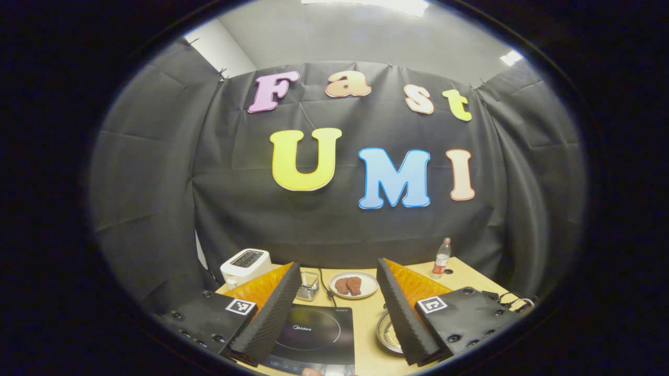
Guess how far the surface at x=220, y=113 is from the lens.
A: 75.0 centimetres B: 152.9 centimetres C: 634.7 centimetres D: 311.5 centimetres
Answer:
A
What's the camera depth reading for the surface at x=407, y=249?
A: 76.8 centimetres B: 37.5 centimetres C: 157.3 centimetres
Answer:
A
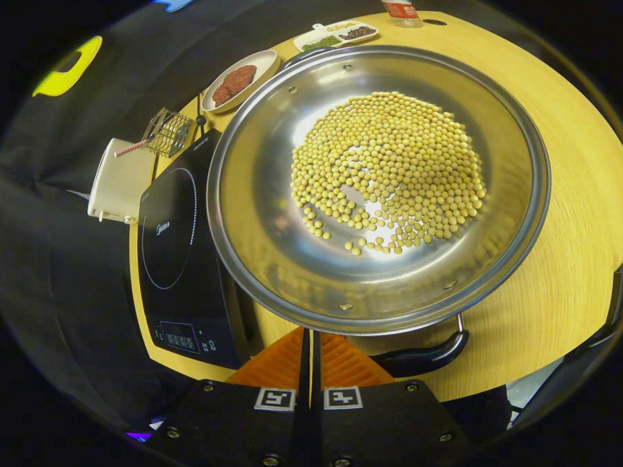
Guess how far the surface at x=411, y=154 is from the lens.
A: 16.7 centimetres B: 8.1 centimetres C: 11.6 centimetres
Answer:
A
What's the camera depth reading for the surface at x=281, y=135?
A: 22.7 centimetres B: 42.9 centimetres
Answer:
A
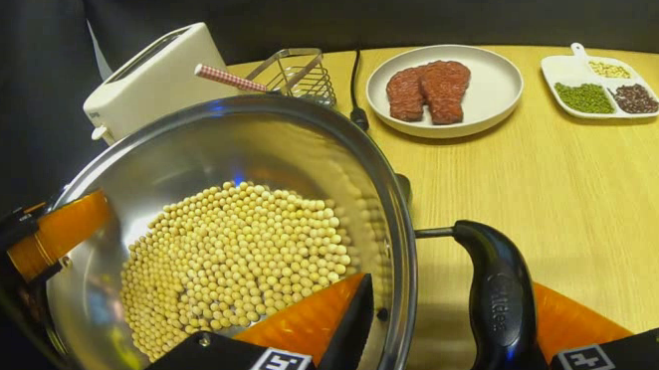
Guess how far the surface at x=575, y=138 is from the lens.
A: 48.2 centimetres B: 27.1 centimetres
Answer:
B
What's the camera depth reading for the surface at x=554, y=267?
A: 93.8 centimetres B: 201.4 centimetres C: 20.4 centimetres D: 43.7 centimetres
Answer:
C
